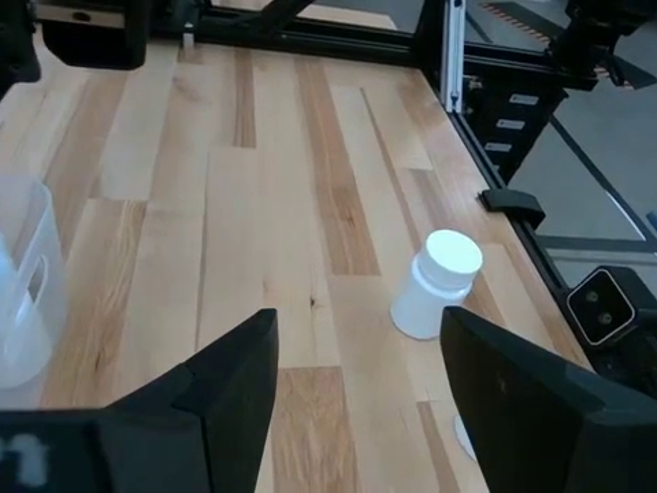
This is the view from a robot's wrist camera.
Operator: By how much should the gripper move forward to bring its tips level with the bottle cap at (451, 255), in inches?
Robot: ~5.9 inches
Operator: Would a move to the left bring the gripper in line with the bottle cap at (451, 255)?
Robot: no
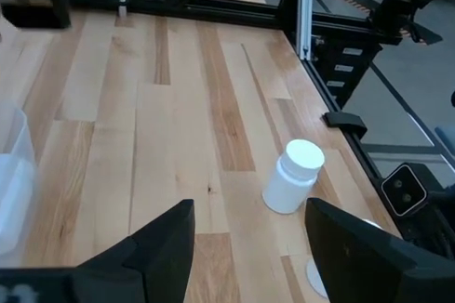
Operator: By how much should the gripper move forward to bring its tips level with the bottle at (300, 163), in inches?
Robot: ~5.7 inches
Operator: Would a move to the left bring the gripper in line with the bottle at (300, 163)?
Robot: no
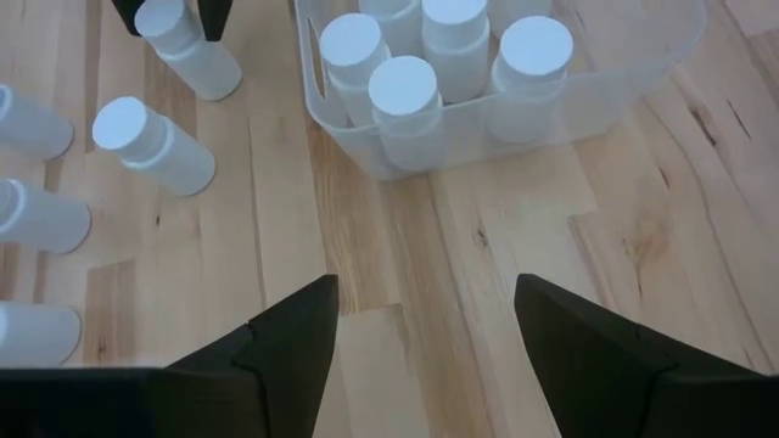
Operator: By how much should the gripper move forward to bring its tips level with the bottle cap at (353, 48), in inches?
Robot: ~5.5 inches
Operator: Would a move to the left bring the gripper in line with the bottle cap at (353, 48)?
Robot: yes
